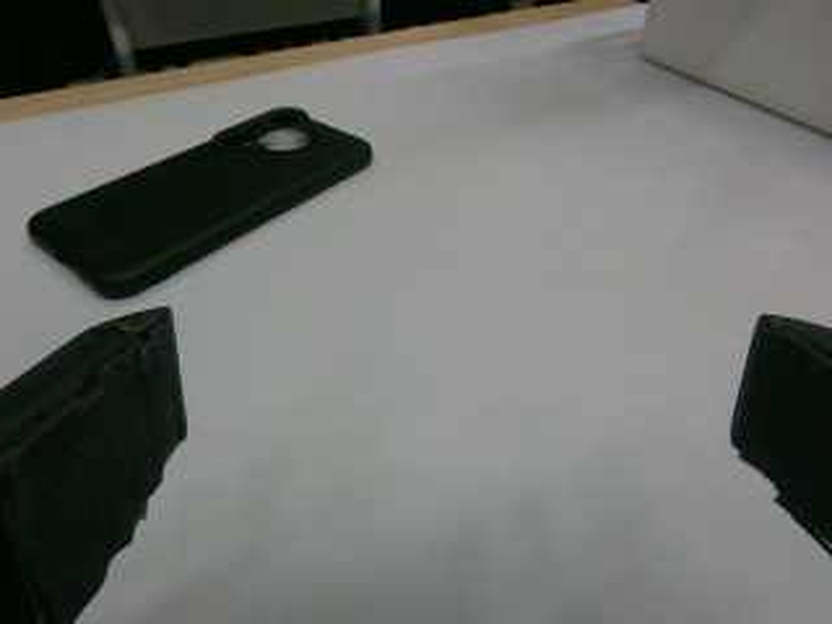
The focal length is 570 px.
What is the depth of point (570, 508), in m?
0.169
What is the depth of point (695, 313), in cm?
23.5
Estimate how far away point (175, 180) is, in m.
0.283
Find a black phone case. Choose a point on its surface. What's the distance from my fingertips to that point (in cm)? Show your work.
Where the fingertips would meet: at (453, 350), depth ≈ 11.4 cm
Black phone case: at (136, 227), depth ≈ 25.3 cm
Ahead = object depth - fingertip depth = 25.3 - 11.4 = 13.9 cm
Right of the fingertips ≈ -13.1 cm
Down from the fingertips ≈ -4.6 cm
Distance = √(ahead² + right² + down²) = √(13.9² + (-13.1)² + (-4.6)²) = 19.6 cm
